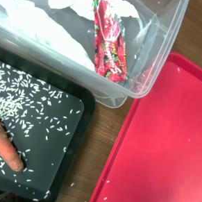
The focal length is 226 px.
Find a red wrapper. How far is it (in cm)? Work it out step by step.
Position in the image: (108, 44)
Opposite edges: (95, 40), (123, 40)
Apparent span = 123 - 95 = 28 px
Real span ~ 4.6 cm
Depth = focal length * real span / apparent span = 226 * 4.6 / 28 = 37.1 cm
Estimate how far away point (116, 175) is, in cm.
37.1
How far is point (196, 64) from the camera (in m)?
0.437
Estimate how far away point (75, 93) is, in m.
0.343
